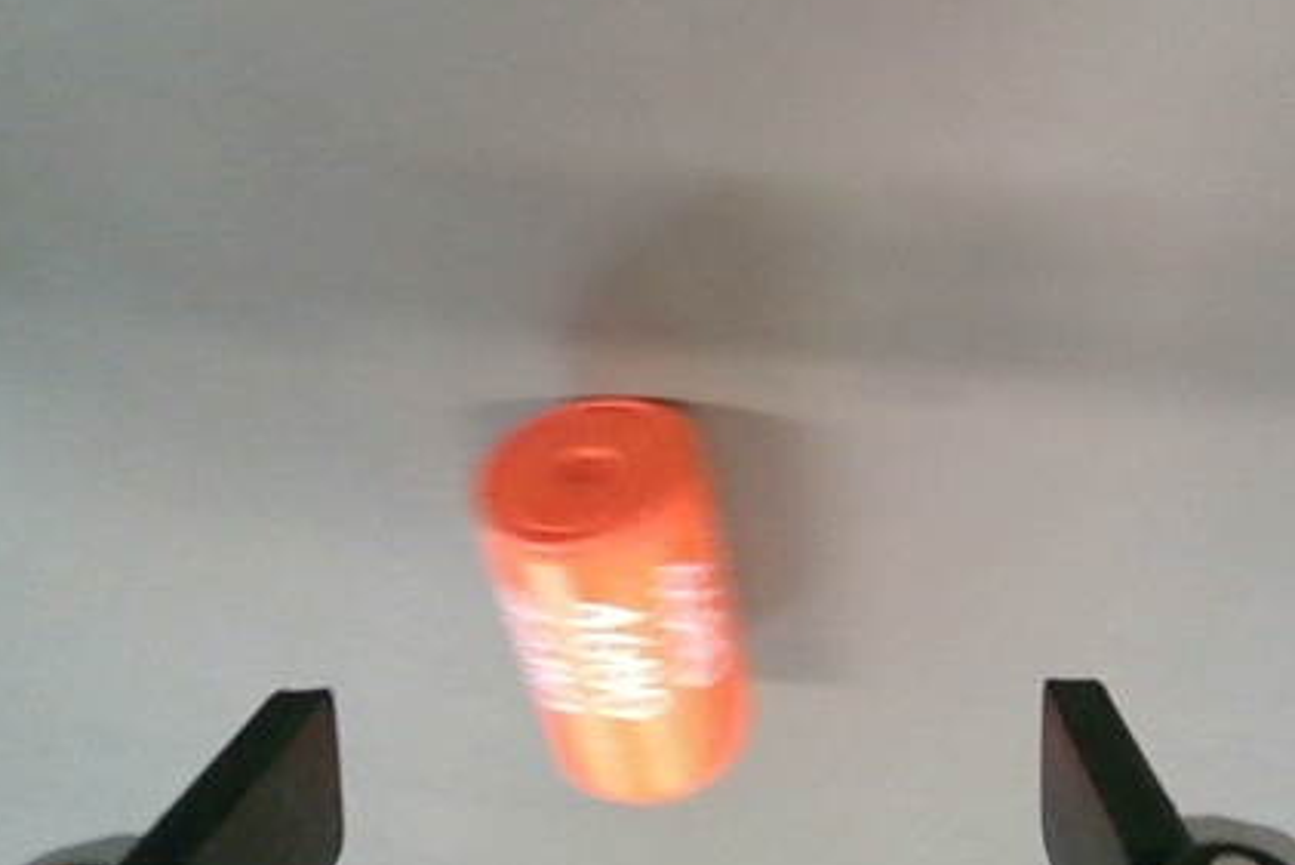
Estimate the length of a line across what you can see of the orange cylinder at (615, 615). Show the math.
Actual size ≈ 9.1 cm
Endpoints: (577, 402), (650, 802)
Size in pixels = √((650 - 577)² + (802 - 402)²) = 407 px
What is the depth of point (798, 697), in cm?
30.5
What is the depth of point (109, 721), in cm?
37.1
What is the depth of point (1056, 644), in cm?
27.9
